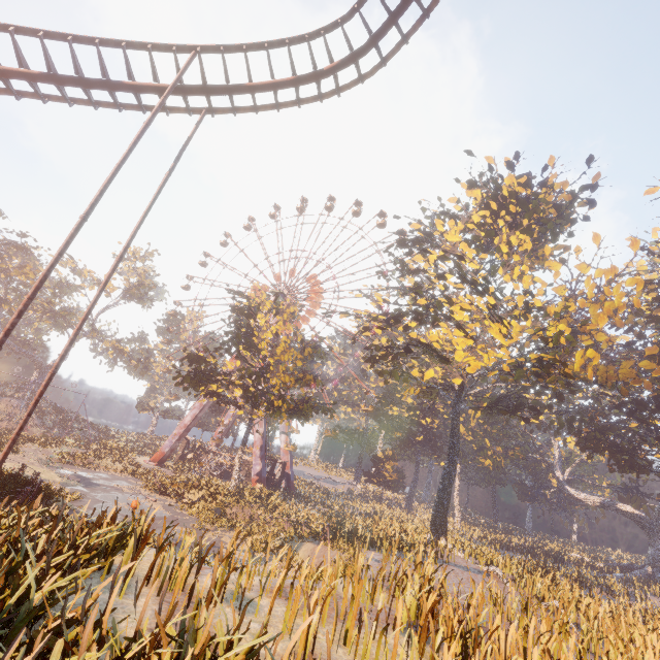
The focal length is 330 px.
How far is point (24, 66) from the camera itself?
11898mm

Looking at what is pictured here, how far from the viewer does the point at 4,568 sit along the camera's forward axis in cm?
441

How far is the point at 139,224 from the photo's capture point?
11719 millimetres

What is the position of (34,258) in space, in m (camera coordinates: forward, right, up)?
(68.69, -61.50, 14.92)

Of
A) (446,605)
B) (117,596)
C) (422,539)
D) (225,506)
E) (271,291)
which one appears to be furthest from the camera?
(271,291)

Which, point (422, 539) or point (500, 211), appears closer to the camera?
point (422, 539)

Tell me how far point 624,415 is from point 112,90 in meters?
47.7

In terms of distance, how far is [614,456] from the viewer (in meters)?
31.9

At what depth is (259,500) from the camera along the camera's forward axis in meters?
24.8

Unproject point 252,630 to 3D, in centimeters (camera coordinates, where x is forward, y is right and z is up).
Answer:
(619, -146, -564)

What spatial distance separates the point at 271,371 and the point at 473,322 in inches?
802

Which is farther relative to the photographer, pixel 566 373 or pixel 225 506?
pixel 225 506

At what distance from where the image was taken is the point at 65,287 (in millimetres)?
53875

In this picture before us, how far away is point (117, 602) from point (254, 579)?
3.64 metres

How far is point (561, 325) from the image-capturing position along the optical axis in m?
19.9

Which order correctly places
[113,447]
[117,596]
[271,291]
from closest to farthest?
[117,596] < [113,447] < [271,291]

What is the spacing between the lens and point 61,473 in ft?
80.2

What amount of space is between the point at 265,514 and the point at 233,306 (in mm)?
18228

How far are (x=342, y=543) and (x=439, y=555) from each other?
29.0ft

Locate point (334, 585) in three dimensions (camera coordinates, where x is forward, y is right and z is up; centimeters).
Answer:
(901, 13, -697)

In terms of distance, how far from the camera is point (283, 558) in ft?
51.5

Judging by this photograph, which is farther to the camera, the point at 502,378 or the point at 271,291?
the point at 271,291

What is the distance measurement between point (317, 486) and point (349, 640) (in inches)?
2012
